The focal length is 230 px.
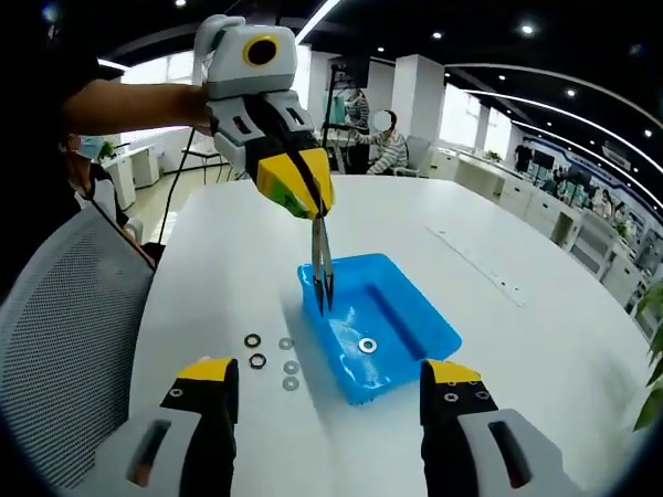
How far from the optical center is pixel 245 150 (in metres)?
0.140

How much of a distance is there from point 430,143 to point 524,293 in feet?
7.143

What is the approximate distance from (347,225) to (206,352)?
1.215 feet

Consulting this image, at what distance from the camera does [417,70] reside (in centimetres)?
297.0

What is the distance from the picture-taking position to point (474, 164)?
2.546m

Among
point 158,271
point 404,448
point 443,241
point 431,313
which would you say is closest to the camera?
point 404,448

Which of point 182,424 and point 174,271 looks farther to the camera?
point 174,271

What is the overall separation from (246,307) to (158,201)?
3.137 metres

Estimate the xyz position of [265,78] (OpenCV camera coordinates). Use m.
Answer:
(-0.054, -0.140, 0.149)

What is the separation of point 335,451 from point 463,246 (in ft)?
1.554

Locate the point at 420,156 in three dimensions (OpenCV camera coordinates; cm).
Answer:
(89.3, -93.9, 211.1)

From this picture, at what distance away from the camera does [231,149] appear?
13.8 cm

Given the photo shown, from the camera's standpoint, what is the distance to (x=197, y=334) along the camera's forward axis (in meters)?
0.229

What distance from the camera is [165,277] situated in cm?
30.1

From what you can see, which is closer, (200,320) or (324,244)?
(324,244)

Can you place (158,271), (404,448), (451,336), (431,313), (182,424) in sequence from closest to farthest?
(182,424)
(404,448)
(451,336)
(431,313)
(158,271)

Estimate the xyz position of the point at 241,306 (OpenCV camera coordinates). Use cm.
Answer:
(-11.5, 7.3, 27.7)

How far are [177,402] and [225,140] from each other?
0.534 ft

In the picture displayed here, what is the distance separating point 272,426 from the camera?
0.155m

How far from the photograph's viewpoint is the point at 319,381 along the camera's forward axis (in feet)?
0.665

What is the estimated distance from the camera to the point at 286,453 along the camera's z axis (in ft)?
0.443

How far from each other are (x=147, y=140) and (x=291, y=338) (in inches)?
188.08

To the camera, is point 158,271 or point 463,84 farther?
point 463,84
